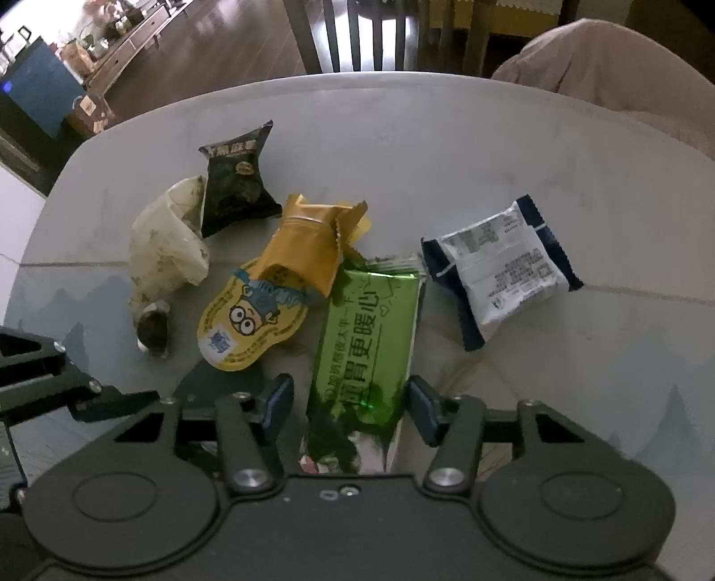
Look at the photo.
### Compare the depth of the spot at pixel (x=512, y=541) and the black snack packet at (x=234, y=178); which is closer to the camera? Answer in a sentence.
The spot at pixel (x=512, y=541) is the nearer one.

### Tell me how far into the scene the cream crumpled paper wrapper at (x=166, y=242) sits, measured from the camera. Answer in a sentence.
It's roughly 17.2 cm from the lens.

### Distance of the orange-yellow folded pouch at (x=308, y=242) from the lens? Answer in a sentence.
The orange-yellow folded pouch at (x=308, y=242) sits about 16.3 cm away.

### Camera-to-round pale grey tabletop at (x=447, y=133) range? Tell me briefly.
21.0 cm from the camera.

